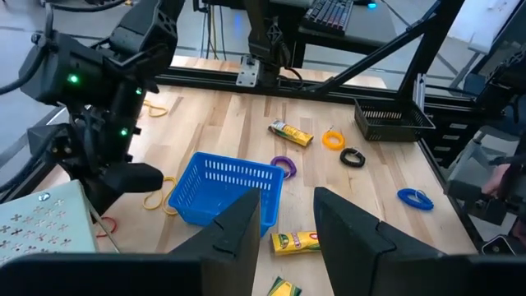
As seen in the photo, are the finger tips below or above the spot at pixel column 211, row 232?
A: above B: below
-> A: above
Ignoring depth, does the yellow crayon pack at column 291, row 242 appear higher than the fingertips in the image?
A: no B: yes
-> A: no
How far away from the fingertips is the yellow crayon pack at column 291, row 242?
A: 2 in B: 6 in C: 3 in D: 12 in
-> D: 12 in
